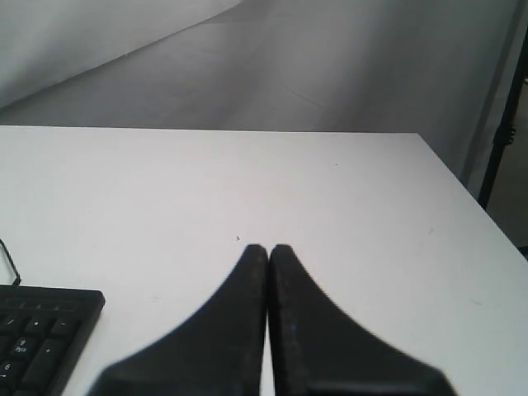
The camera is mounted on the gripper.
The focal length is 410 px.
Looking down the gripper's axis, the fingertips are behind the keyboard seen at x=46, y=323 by 15.1 centimetres.
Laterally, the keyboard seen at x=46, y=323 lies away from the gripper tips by 16.1 centimetres to the left.
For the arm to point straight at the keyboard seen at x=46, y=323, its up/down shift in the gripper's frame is 13.3 centimetres down.
